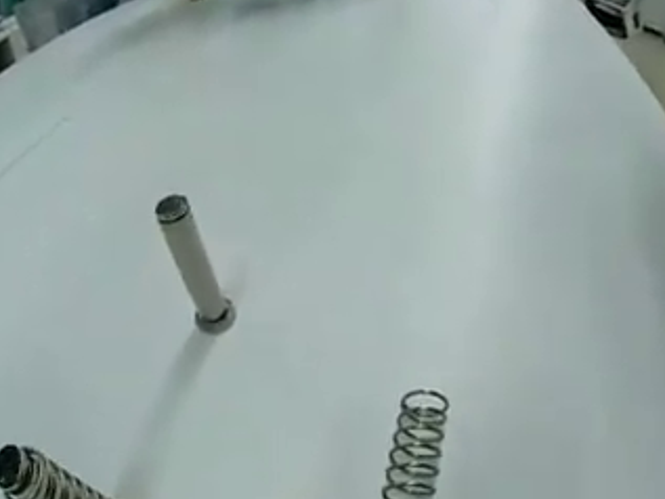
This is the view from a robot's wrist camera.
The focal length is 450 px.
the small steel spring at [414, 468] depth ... 12.0 centimeters
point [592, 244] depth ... 19.0 centimeters
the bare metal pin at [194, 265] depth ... 14.9 centimeters
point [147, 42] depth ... 54.8 centimeters
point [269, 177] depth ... 24.5 centimeters
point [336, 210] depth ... 21.8 centimeters
